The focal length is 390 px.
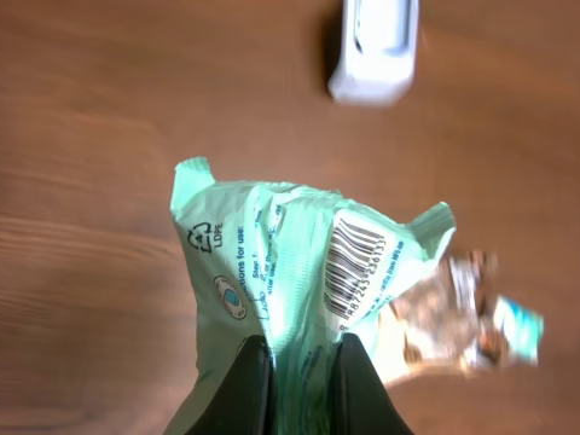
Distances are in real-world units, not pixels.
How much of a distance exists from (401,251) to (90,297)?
13.70 inches

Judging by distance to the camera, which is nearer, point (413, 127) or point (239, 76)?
point (239, 76)

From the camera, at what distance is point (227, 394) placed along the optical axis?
0.204ft

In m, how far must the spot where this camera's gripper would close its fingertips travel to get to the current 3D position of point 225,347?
0.02

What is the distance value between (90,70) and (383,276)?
1.366ft

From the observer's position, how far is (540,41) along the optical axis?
632 mm

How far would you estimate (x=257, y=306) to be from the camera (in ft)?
0.29

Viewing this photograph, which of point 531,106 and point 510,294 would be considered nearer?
point 510,294

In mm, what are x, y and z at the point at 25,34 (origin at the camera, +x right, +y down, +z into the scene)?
(-265, -184, 386)

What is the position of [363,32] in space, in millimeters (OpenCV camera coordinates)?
(80, -204, 432)

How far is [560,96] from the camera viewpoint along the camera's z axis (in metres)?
0.62

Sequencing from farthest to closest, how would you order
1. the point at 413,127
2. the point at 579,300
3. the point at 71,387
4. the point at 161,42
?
the point at 579,300 → the point at 413,127 → the point at 161,42 → the point at 71,387

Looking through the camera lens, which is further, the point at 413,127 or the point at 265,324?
the point at 413,127

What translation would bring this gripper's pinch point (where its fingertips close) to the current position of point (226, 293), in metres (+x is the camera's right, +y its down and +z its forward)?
(-0.013, -0.015, 0.002)

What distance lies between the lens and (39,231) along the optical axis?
35.9 centimetres

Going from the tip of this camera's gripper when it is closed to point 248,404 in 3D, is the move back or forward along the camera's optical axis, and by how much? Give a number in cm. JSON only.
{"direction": "back", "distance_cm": 3.6}

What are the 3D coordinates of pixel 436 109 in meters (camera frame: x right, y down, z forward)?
(0.200, -0.148, 0.538)

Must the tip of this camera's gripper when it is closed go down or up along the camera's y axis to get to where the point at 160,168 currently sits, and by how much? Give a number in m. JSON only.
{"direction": "up", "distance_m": 0.085}

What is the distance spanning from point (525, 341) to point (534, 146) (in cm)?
28.8

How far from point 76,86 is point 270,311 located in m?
0.40

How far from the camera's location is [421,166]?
511 millimetres

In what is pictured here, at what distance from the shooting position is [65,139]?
1.248 feet

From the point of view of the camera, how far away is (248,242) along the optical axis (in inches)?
3.62

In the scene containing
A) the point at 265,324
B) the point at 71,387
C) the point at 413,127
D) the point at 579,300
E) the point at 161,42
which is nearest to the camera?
the point at 265,324

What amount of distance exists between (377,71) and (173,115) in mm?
232

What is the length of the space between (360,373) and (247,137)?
1.297 feet

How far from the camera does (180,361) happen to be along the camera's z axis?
377 mm
